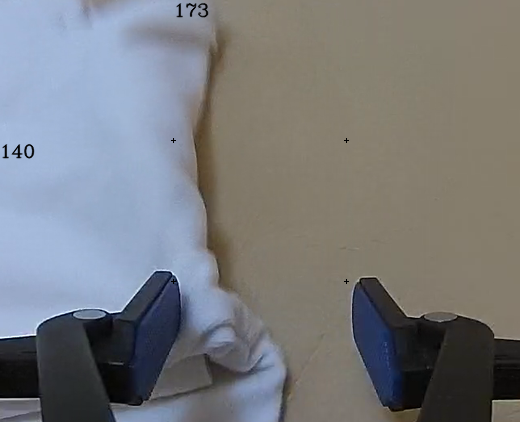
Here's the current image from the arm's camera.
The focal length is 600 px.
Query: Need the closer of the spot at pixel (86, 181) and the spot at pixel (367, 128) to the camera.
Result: the spot at pixel (86, 181)
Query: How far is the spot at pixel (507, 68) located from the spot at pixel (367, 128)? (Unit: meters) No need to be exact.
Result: about 0.06 m
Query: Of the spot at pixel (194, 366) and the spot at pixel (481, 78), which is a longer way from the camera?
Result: the spot at pixel (481, 78)
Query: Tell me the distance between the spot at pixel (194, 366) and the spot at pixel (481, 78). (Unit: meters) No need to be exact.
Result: about 0.15 m
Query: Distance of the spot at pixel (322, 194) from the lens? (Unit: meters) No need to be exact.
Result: about 0.21 m
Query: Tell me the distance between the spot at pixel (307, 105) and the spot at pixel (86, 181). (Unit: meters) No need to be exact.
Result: about 0.09 m
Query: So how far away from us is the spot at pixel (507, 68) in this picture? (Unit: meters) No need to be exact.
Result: about 0.22 m
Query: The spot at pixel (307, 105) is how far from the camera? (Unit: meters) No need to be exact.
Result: about 0.23 m
